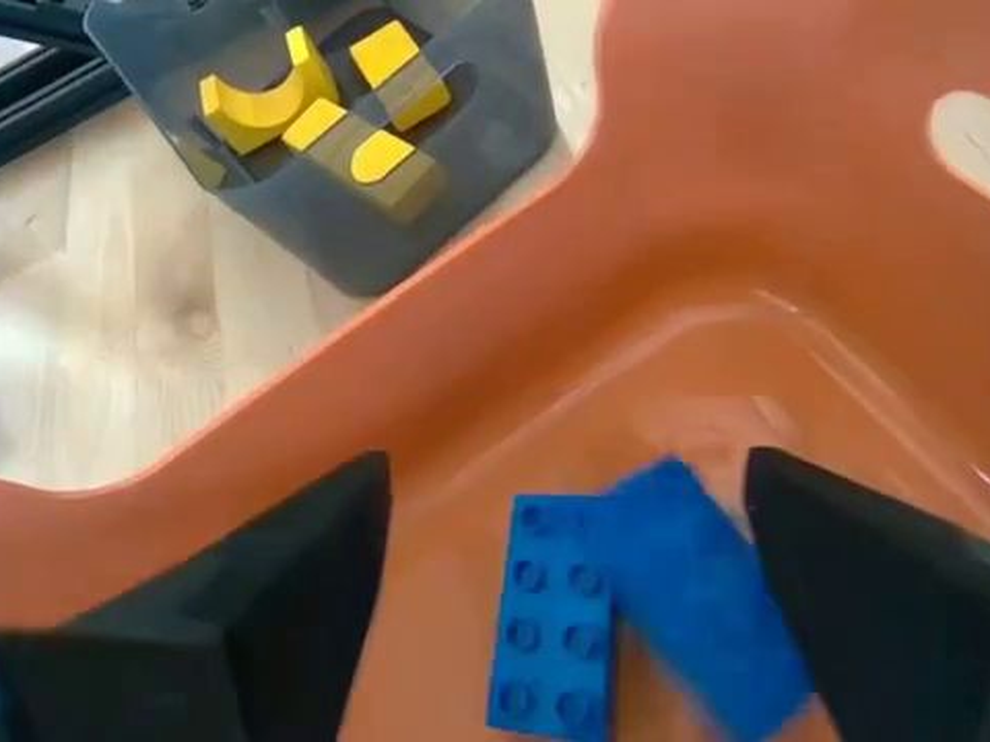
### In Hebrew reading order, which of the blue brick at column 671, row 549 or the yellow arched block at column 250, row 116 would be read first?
the blue brick

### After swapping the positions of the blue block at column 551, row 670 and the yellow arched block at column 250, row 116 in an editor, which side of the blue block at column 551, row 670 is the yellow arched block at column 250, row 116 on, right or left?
right

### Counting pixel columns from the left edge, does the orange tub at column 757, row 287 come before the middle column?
no

